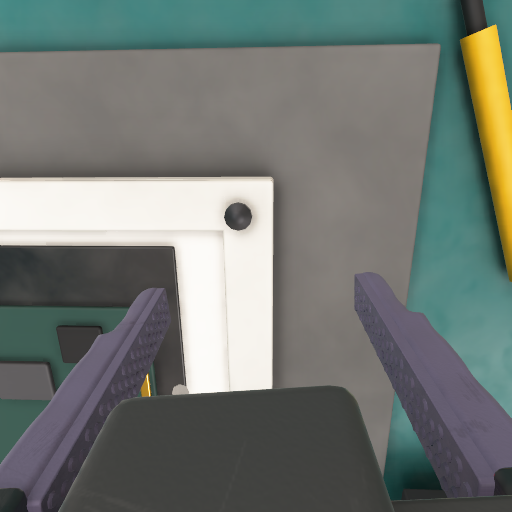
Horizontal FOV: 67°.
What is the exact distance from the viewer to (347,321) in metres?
0.263

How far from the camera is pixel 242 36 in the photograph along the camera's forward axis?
8.54 inches

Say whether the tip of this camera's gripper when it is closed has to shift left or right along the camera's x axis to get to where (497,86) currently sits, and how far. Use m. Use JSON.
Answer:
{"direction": "right", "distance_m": 0.126}

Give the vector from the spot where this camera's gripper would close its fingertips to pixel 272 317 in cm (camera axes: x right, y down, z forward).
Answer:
(0.9, 2.1, 7.8)

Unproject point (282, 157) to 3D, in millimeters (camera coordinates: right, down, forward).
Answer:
(16, -59, 228)

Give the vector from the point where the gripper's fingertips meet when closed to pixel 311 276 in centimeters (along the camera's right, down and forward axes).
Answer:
(3.5, -0.5, 8.5)

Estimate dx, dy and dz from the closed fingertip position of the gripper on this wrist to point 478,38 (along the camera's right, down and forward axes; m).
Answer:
(0.113, -0.130, 0.030)

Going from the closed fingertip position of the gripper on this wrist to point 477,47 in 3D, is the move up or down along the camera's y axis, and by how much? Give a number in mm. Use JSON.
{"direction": "up", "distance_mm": 127}

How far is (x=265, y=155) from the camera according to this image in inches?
8.99

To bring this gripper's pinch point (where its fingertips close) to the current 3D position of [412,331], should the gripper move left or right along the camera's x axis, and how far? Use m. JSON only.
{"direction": "right", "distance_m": 0.045}

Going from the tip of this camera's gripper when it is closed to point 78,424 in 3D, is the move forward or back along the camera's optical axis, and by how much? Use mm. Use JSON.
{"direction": "back", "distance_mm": 76}

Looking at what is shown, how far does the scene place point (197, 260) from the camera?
0.239 metres

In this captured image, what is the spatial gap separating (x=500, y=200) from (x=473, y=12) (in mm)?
103

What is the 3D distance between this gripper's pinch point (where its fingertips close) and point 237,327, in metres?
0.086

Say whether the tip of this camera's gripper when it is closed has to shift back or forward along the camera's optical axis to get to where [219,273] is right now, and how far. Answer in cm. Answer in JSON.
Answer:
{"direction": "forward", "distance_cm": 7.3}

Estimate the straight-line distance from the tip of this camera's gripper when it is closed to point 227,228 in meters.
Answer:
0.070

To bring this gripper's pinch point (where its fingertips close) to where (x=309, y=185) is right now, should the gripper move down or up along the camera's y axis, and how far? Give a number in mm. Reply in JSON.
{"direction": "up", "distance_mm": 61}

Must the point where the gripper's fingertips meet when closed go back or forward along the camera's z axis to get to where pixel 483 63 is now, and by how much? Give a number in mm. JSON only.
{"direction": "forward", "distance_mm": 34}
